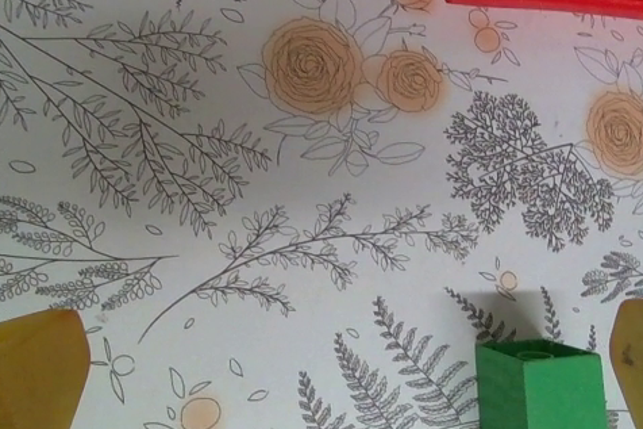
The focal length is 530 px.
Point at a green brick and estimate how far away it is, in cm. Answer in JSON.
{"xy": [542, 405], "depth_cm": 17.4}
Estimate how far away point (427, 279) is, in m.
0.204
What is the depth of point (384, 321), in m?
0.197
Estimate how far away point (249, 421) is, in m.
0.178
